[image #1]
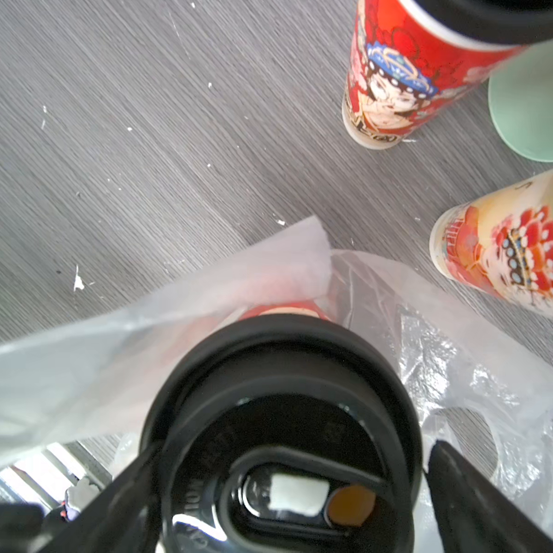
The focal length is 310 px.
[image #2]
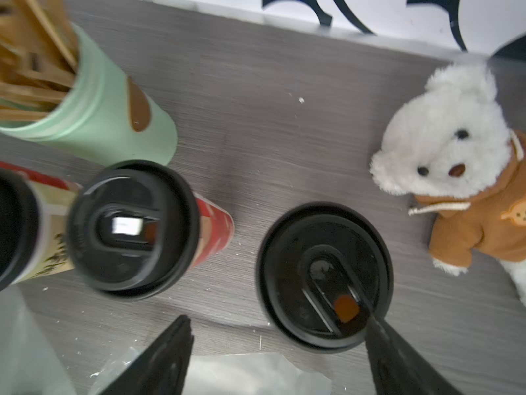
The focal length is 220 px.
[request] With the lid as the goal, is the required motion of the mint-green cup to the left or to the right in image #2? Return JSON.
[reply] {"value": "right"}
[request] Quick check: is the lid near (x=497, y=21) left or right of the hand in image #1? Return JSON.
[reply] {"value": "right"}
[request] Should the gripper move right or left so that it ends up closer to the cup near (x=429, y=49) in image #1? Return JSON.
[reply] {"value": "right"}
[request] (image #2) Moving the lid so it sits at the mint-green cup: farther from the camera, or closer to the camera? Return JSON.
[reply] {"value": "farther"}
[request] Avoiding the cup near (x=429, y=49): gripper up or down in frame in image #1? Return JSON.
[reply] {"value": "down"}
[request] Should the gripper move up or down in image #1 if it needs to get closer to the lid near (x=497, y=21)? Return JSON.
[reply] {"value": "up"}
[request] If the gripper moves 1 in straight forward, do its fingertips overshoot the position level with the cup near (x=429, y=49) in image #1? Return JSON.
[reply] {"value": false}
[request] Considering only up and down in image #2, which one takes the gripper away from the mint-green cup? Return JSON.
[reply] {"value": "down"}
